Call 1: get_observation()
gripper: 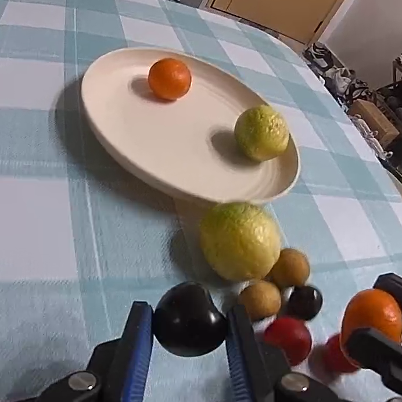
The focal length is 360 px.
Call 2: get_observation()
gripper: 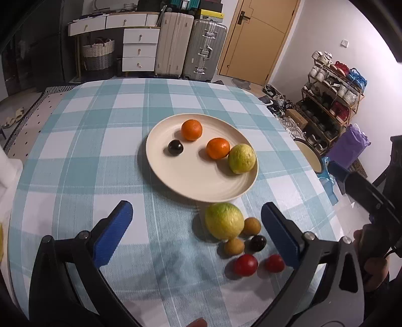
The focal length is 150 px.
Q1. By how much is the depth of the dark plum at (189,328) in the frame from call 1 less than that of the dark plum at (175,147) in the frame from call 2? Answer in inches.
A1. 6.8

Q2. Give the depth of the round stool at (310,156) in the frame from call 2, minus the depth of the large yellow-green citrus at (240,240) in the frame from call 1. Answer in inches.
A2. 24.4

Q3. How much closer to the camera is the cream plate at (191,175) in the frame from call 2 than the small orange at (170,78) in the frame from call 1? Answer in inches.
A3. 2.4

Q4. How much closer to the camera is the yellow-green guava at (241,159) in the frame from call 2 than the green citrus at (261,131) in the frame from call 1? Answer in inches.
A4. 1.9

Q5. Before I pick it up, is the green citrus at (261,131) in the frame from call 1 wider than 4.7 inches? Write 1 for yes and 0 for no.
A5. 0

